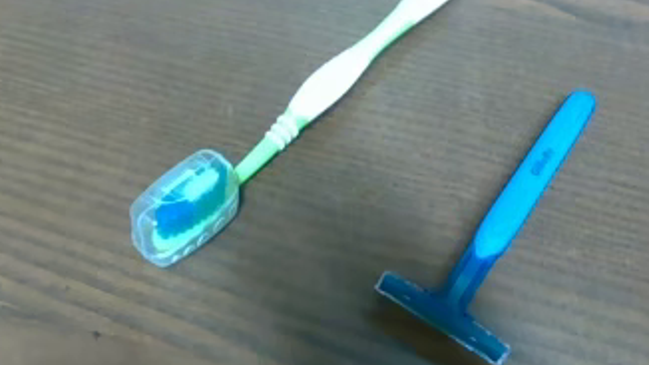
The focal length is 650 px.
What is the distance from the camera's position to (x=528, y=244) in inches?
8.67

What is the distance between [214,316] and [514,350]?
9.2 centimetres

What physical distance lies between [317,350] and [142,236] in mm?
63

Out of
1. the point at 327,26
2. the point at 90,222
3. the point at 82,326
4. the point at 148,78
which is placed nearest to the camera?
the point at 82,326

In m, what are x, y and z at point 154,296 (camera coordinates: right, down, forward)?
(-0.054, 0.036, 0.197)

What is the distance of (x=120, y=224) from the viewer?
0.211m

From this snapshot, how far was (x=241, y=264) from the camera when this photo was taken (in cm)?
20.6

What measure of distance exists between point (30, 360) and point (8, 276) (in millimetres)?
31

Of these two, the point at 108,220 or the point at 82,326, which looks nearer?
the point at 82,326

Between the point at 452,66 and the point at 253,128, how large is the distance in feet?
0.275

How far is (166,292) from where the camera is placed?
198 mm

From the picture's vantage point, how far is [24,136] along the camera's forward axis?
228mm

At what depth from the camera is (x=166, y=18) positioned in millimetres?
268

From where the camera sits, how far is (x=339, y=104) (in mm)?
248

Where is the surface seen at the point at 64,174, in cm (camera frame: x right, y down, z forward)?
(-9.1, -0.3, 22.0)

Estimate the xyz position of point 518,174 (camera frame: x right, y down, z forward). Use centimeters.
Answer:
(6.2, -0.2, 21.8)

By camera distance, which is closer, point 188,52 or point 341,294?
point 341,294

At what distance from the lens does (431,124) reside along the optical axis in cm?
24.6

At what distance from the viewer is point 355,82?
0.255 metres

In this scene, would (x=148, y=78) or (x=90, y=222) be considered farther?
(x=148, y=78)

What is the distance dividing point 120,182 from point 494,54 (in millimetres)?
155

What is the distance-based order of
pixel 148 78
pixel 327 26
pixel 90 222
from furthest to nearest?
pixel 327 26, pixel 148 78, pixel 90 222
